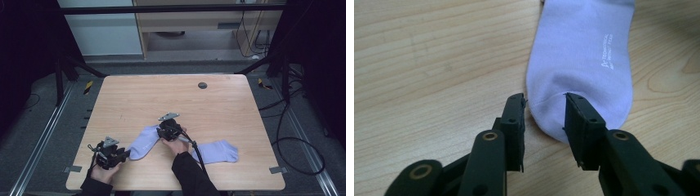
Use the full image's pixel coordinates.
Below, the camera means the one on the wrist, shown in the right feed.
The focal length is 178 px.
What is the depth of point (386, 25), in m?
0.141
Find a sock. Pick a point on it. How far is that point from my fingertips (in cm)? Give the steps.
Where the fingertips would meet: pixel (542, 109), depth ≈ 11.4 cm
Sock: pixel (586, 52), depth ≈ 14.7 cm
Forward = object depth - fingertip depth = 14.7 - 11.4 = 3.3 cm
Right of the fingertips ≈ 4.0 cm
Down from the fingertips ≈ -4.5 cm
Total distance = √(forward² + right² + down²) = √(3.3² + 4.0² + (-4.5)²) = 6.9 cm
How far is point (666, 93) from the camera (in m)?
0.145
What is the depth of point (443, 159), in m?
0.108
